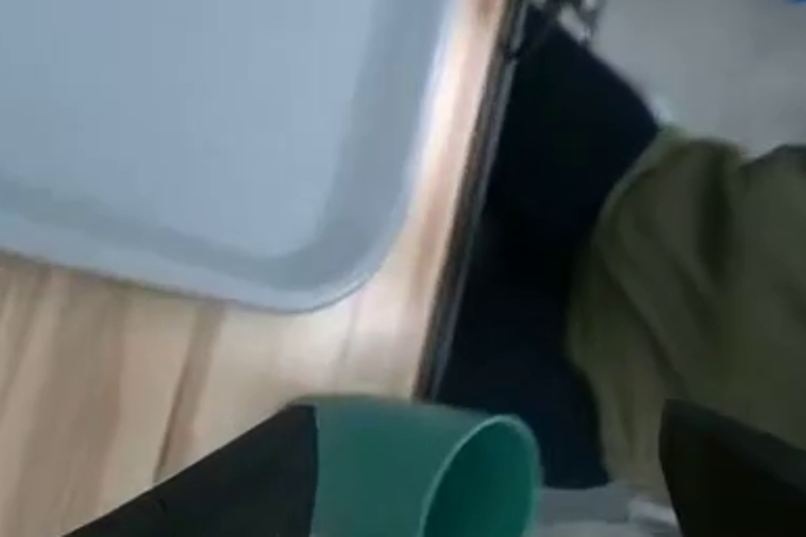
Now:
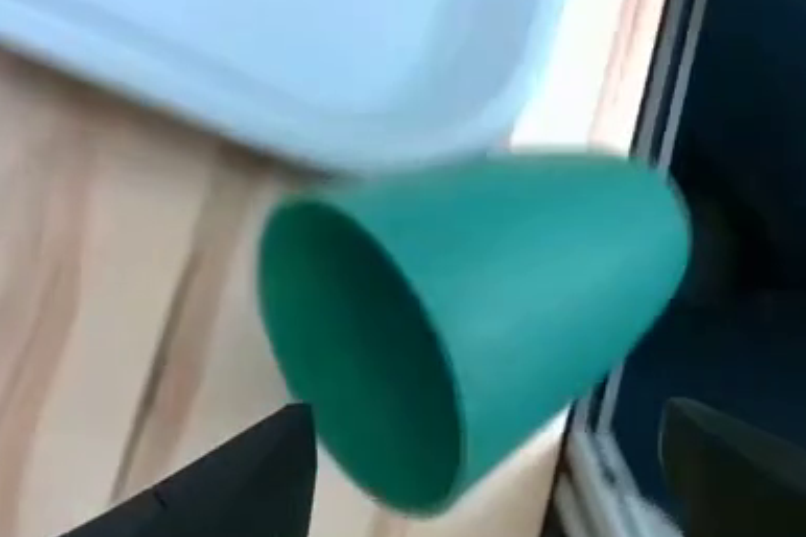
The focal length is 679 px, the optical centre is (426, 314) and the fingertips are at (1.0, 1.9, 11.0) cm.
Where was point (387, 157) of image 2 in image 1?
[301, 299]
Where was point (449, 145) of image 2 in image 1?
[345, 281]
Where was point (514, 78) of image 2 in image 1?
[383, 229]
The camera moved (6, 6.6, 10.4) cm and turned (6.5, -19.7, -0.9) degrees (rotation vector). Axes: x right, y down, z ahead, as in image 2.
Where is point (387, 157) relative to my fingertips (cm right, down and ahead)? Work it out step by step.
In image 1: (301, 299)
Lens distortion: small
With the camera's turn undone = (301, 299) rotated by (-6.5, 19.7, 0.9) degrees = (537, 377)
Disparity in y = 377 - 157 = 220 px
Pixels from centre = 377 - 314 = 63 px
Depth = (focal length * move down - pixels from centre * move ahead) / disparity = (679 * 6.6 - 63 * 10.4) / 220 = (4481.4 - 655.2) / 220 = 3826.2 / 220 = 17.4 cm
Right of the camera = (x - centre x) * depth / focal length = (387 - 426) * 17.4 / 679 = -1.0 cm
Down from the camera = (y - centre y) * depth / focal length = (157 - 314) * 17.4 / 679 = -4.0 cm
From the fingertips = (right, down, depth) - fingertips = (-1.0, -4.0, 17.4) - (1.0, 1.9, 11.0) = (-2.0, -5.9, 6.4) cm
Between the fingers? no
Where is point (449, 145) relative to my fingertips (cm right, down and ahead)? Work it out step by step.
In image 1: (345, 281)
Lens distortion: small
With the camera's turn undone = (345, 281) rotated by (-6.5, 19.7, 0.9) degrees = (582, 360)
Disparity in y = 360 - 145 = 215 px
Pixels from centre = 360 - 314 = 46 px
Depth = (focal length * move down - pixels from centre * move ahead) / disparity = (679 * 6.6 - 46 * 10.4) / 215 = (4481.4 - 478.4) / 215 = 4003 / 215 = 18.6 cm
Right of the camera = (x - centre x) * depth / focal length = (449 - 426) * 18.6 / 679 = 0.6 cm
Down from the camera = (y - centre y) * depth / focal length = (145 - 314) * 18.6 / 679 = -4.6 cm
From the fingertips = (right, down, depth) - fingertips = (0.6, -4.6, 18.6) - (1.0, 1.9, 11.0) = (-0.4, -6.5, 7.6) cm
Between the fingers? no
